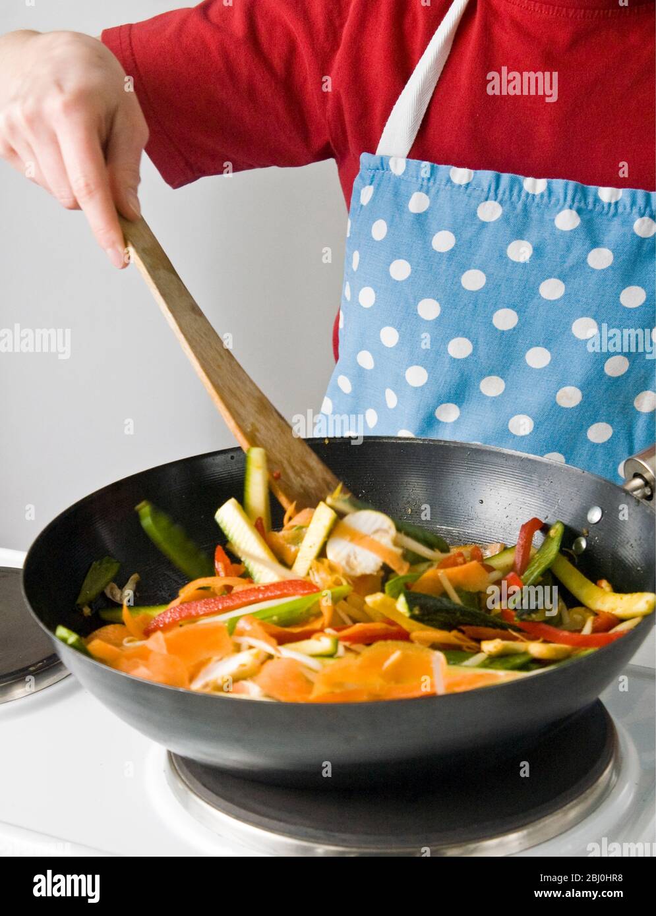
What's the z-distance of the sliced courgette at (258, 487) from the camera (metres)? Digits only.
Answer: 0.731
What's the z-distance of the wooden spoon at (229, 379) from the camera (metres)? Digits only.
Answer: 0.736
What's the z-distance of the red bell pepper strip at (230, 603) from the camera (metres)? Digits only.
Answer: 0.650
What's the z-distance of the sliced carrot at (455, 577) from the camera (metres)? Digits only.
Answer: 0.668
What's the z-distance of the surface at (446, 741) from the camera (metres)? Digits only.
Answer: 0.556
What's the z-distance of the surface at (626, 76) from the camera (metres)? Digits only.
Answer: 0.845
